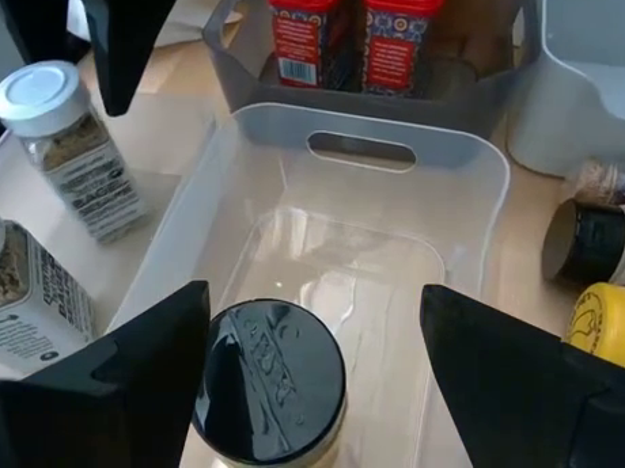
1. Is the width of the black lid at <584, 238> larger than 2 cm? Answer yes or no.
Yes
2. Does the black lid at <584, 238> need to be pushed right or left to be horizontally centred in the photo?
left
